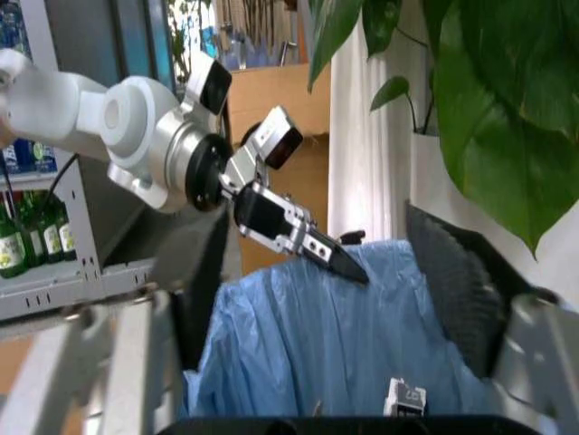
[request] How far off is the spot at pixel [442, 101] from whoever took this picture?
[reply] 33 cm.
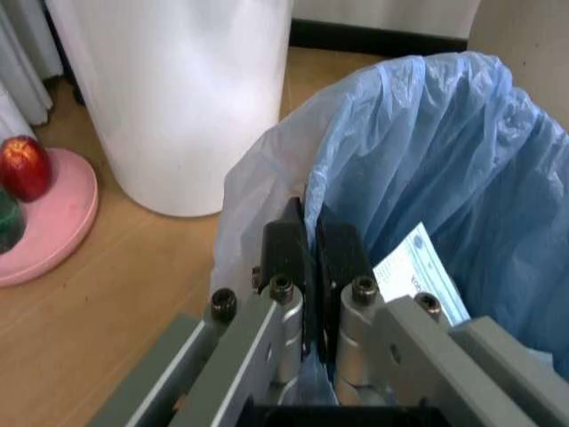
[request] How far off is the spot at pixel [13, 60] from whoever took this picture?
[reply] 51 cm.
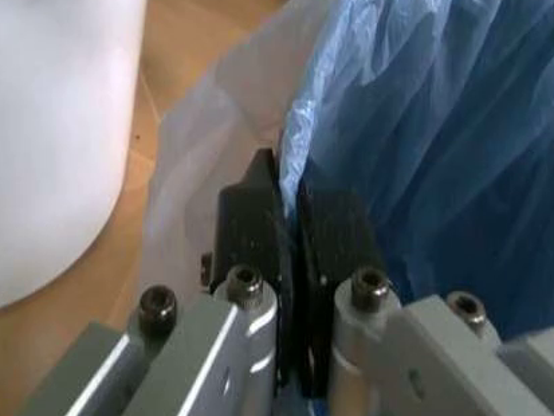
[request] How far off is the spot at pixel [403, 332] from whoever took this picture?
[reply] 8 cm.
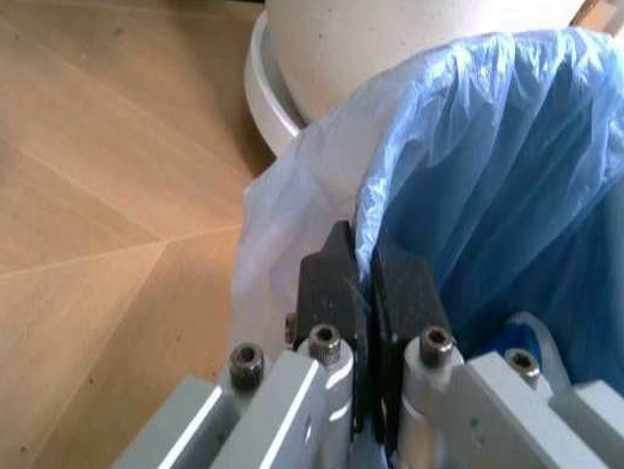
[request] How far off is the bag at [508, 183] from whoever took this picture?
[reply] 20 cm.
